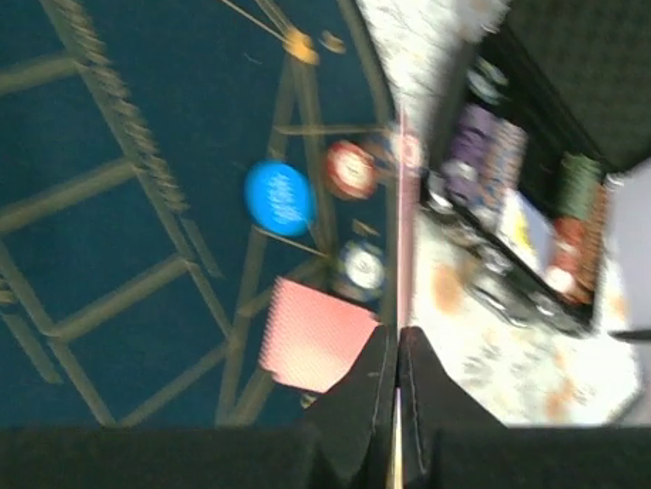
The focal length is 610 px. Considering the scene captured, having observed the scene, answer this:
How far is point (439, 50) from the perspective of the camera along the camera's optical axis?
0.591 meters

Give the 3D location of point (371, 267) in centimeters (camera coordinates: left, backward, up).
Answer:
(-3.5, -45.6, -1.7)

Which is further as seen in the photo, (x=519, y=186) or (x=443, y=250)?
(x=519, y=186)

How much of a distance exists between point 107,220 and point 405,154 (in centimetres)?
22.4

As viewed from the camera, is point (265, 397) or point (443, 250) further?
point (443, 250)

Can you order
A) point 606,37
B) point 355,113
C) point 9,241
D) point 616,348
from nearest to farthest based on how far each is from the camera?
1. point 9,241
2. point 355,113
3. point 606,37
4. point 616,348

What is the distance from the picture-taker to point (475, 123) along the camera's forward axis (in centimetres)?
54.3

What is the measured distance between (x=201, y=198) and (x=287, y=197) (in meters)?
0.062

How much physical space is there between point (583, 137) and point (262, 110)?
1.416 feet

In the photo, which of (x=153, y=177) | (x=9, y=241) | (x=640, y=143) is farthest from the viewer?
(x=640, y=143)

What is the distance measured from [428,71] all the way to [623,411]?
0.518 meters

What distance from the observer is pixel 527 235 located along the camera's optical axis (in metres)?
0.603

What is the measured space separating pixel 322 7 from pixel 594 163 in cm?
38.7

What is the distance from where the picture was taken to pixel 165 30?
400 mm

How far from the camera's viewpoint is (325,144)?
1.556 ft

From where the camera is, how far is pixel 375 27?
53.3 cm

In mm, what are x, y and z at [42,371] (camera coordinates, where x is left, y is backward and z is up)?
(142, -330, -64)

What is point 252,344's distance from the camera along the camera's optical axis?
41.1 centimetres

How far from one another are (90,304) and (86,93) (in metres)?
0.118

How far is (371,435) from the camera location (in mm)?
79

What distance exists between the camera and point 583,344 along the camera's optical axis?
71.1 cm

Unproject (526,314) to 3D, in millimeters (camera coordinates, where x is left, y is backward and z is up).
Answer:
(-213, -625, -74)

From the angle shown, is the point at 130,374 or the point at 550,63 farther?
the point at 550,63
